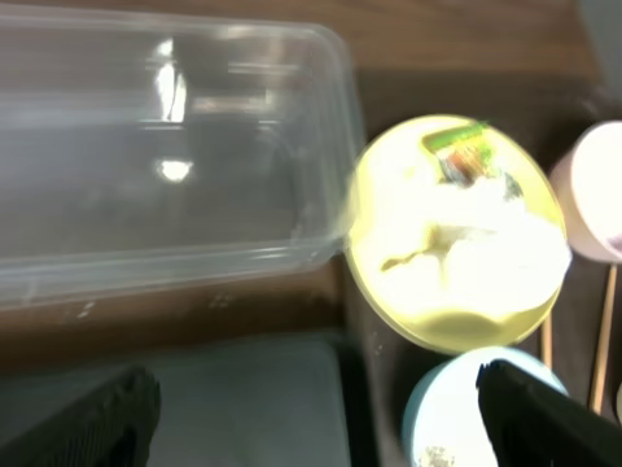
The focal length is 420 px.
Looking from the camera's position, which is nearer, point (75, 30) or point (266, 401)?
point (75, 30)

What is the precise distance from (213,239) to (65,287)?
0.099 metres

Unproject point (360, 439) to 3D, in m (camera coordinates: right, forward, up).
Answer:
(0.033, 0.279, -0.137)

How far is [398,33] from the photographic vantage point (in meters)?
0.375

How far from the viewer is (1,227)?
10.79 inches

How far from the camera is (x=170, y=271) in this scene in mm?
280

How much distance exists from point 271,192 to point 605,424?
0.270 m

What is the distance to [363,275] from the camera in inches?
12.03

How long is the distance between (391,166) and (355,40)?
0.391 feet

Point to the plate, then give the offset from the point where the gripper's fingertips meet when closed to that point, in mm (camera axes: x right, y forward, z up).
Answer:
[414, 324], offset (76, 213, -33)

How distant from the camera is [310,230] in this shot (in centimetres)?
31.1

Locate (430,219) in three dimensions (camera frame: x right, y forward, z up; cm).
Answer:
(9.6, 33.5, 1.1)

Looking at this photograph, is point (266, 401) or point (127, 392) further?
point (266, 401)

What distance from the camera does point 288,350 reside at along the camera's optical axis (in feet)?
0.963

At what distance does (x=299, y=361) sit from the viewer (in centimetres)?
29.4

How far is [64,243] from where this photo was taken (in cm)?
28.0

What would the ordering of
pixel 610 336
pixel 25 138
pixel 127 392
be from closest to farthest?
pixel 127 392, pixel 25 138, pixel 610 336

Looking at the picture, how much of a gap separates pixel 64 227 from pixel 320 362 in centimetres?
19.7
